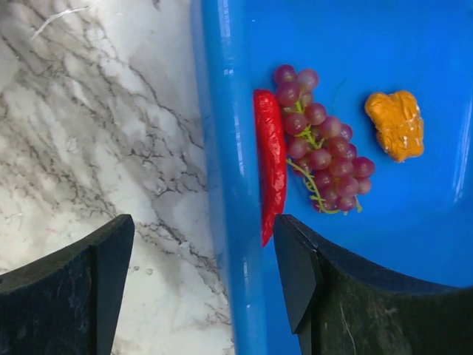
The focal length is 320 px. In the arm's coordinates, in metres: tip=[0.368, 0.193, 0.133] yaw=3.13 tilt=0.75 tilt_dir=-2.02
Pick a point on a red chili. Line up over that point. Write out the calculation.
Red chili: pixel (270, 163)
Going straight down, the gripper lands at: (154, 174)
Error right in the picture ≈ 0.087 m
Error up in the picture ≈ 0.008 m
Picture right, in the arm's axes = (cos(yaw), sin(yaw)) = (cos(3.13), sin(3.13)) = (-1.000, 0.012)
Picture up, in the arm's axes = (-sin(yaw), cos(yaw)) = (-0.012, -1.000)
Move = error right * picture right + error up * picture up = 0.087 * (-1.000, 0.012) + 0.008 * (-0.012, -1.000) = (-0.087, -0.007) m
Target = tip + move = (0.368, 0.193) + (-0.087, -0.007) = (0.281, 0.186) m
Distance to move = sqrt((-0.087)^2 + (-0.007)^2) = 0.087 m
Already lined up (within 0.02 m)? 0.087 >= 0.02, so no
